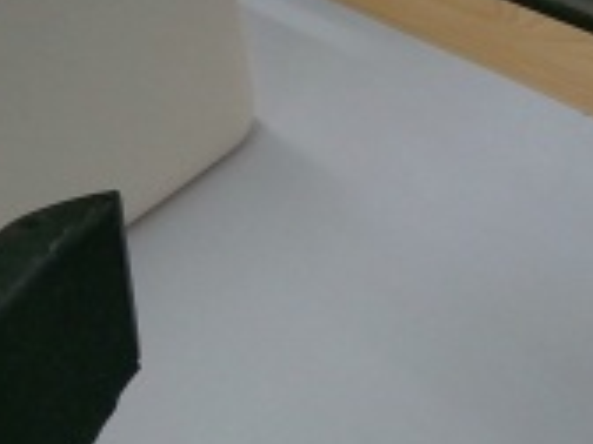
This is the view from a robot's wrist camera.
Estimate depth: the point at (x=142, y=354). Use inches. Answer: 14
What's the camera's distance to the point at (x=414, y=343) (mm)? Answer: 322
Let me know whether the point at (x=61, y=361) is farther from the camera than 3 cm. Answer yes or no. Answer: Yes
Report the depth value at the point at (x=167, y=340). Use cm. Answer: 35
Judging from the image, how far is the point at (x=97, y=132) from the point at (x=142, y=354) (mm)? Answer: 97
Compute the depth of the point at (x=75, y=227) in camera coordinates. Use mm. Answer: 85
